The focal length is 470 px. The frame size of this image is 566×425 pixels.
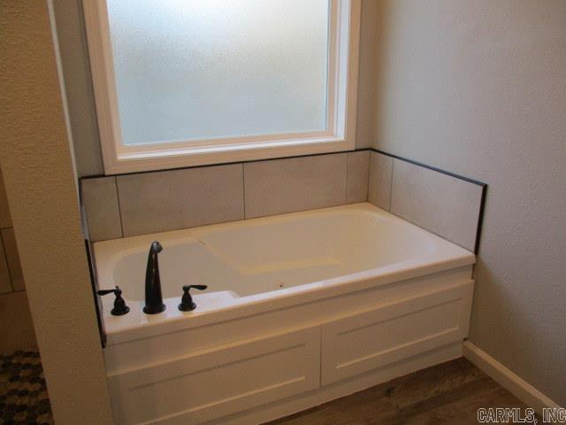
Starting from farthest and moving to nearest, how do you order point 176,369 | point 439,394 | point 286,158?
1. point 286,158
2. point 439,394
3. point 176,369

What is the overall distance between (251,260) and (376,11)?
4.87 feet

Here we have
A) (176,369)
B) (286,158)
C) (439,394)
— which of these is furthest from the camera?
(286,158)

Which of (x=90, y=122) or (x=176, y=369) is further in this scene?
(x=90, y=122)

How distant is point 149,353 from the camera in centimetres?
162

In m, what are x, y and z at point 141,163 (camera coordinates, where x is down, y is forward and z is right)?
(-0.23, 2.21, -0.67)

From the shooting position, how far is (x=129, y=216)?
2260mm

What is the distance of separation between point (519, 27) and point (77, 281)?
5.74ft

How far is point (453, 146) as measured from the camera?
214 cm

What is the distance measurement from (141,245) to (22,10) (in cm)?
132

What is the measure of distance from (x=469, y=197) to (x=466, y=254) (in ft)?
0.84

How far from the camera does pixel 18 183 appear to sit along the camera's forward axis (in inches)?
44.9

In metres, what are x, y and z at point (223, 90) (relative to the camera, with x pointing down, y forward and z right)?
(-0.62, 2.38, -0.30)

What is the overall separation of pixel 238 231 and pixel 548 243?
141 cm

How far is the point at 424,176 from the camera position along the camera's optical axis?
91.8 inches

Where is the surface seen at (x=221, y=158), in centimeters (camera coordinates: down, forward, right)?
(-27, 236, -31)

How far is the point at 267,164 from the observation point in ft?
8.11

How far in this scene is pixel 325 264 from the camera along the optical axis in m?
2.66

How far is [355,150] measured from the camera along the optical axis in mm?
2680

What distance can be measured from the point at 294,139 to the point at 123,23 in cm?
103

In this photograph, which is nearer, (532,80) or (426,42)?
(532,80)

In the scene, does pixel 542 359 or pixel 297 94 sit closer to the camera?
pixel 542 359

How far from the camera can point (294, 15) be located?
243 centimetres
